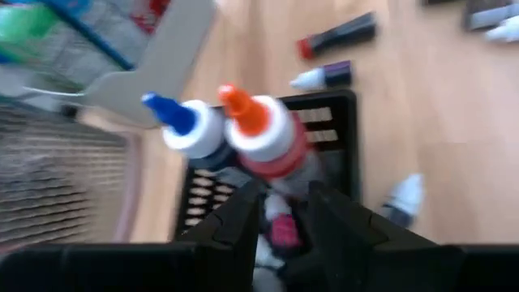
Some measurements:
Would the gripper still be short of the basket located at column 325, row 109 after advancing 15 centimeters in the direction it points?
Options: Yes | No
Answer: No
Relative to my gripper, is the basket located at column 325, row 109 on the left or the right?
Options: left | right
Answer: right
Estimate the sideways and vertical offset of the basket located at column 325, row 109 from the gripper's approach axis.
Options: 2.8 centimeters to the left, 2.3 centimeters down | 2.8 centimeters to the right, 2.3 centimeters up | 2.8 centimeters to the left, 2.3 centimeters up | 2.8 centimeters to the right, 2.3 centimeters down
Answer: 2.8 centimeters to the right, 2.3 centimeters up
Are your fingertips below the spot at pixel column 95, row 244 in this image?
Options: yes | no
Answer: no
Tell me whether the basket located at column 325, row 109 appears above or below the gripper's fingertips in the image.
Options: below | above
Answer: above
